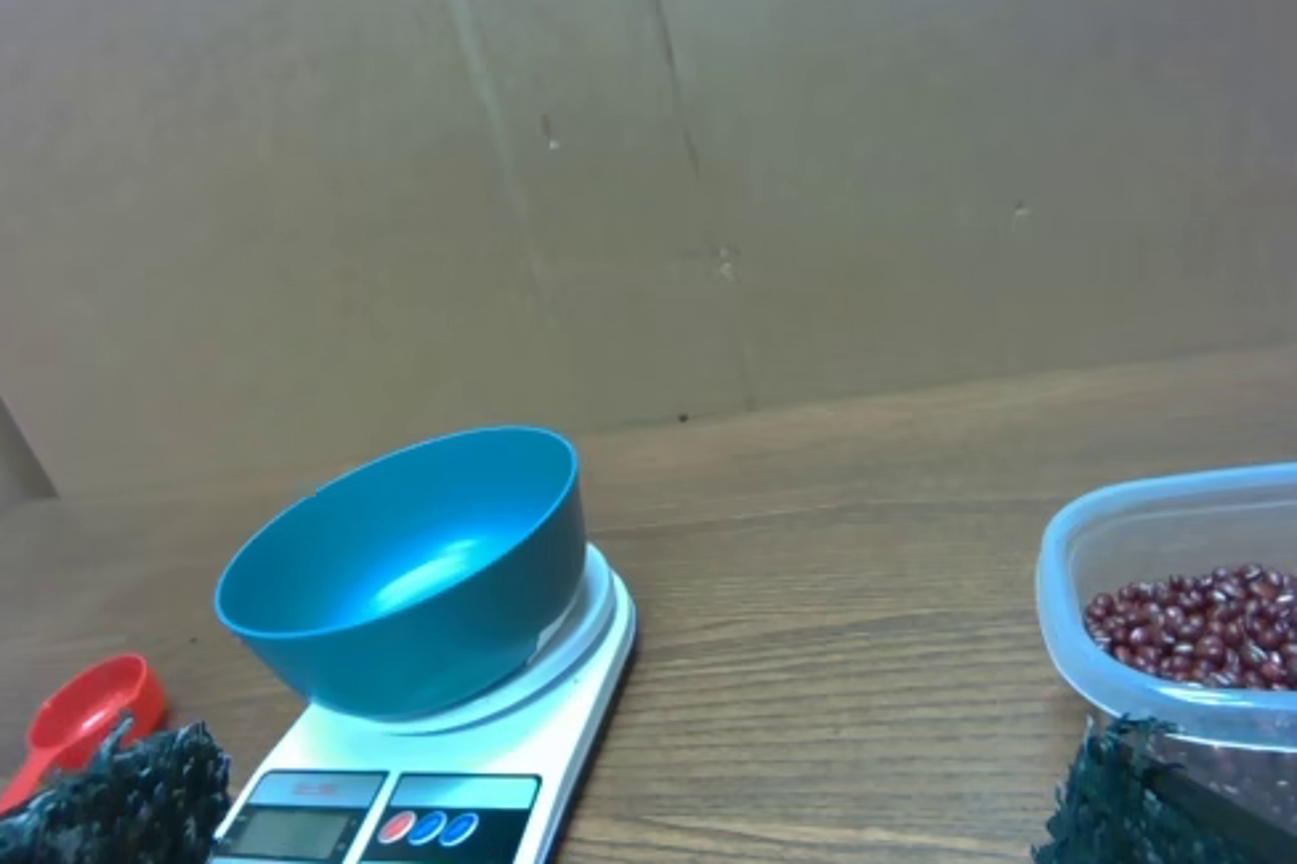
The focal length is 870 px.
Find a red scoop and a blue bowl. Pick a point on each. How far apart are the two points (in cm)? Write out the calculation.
Red scoop: pixel (115, 687), depth ≈ 49.0 cm
Blue bowl: pixel (434, 556), depth ≈ 46.6 cm
Gap across the image ≈ 20.5 cm
Depth gap = 49.0 − 46.6 = 2.4 cm
Distance = √(gap across the image² + depth gap²) = √(20.5² + 2.4²) = 20.6 cm
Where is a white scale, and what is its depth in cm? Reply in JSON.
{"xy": [394, 822], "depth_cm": 33.7}
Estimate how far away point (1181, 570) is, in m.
0.306
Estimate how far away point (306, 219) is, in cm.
67.4
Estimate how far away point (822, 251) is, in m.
0.575
